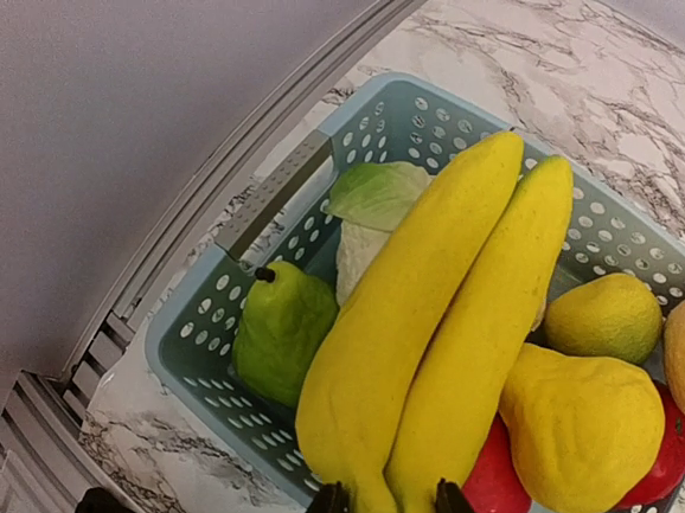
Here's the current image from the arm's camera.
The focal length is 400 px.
> Would moving the green pear leftward in the camera view bring it horizontally closer to the bananas?
no
> Would sliding the bananas rightward in the image start closing the horizontal gap to the green pear?
no
> Suppose a leash fixed at the camera lets a toy go as far as the bananas at most. Could the toy get to the green pear?
no
> Dragging both straight at the camera, does the green pear reach it after the bananas?
yes
